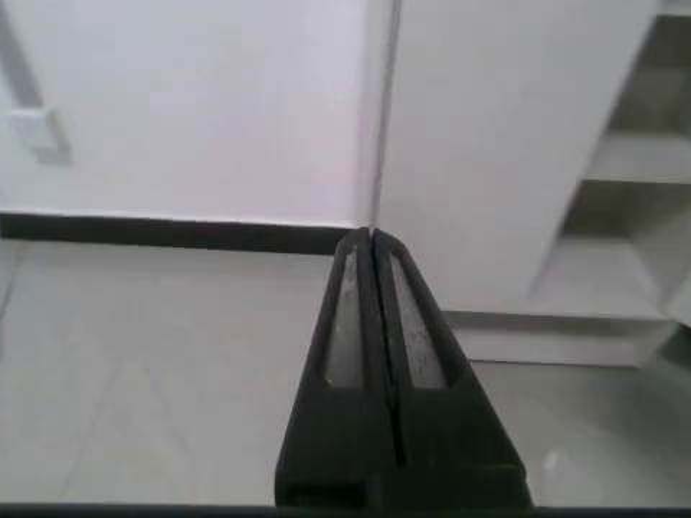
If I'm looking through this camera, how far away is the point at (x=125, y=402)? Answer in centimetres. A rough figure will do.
71 cm

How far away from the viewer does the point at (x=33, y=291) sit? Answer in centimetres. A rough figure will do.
83 cm

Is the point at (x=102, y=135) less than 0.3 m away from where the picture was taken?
nope

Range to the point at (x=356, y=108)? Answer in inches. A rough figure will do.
29 in

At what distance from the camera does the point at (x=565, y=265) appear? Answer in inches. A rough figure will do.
30 in

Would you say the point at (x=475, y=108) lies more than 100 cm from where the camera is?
nope

